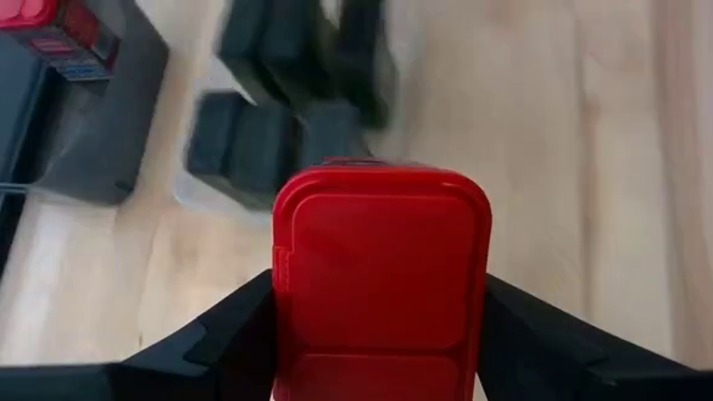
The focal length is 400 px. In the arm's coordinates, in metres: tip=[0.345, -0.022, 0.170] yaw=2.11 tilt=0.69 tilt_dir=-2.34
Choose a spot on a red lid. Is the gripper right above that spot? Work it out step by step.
Red lid: pixel (382, 227)
Spot straight below the gripper: (368, 291)
Error right in the image ≈ 0.007 m
Error up in the image ≈ 0.008 m
Image right, in the arm's axes = (cos(yaw), sin(yaw)) = (cos(2.11), sin(2.11)) = (-0.513, 0.858)
Image up, in the arm's axes = (-sin(yaw), cos(yaw)) = (-0.858, -0.513)
Move = error right · image right + error up · image up = 0.007 · (-0.513, 0.858) + 0.008 · (-0.858, -0.513) = (-0.010, 0.002) m
Target = tip + move = (0.345, -0.022) + (-0.010, 0.002) = (0.335, -0.020) m
Distance to move = √((-0.010)² + 0.002²) = 0.010 m
Lined up (within 0.02 m)? 0.010 < 0.02, so yes
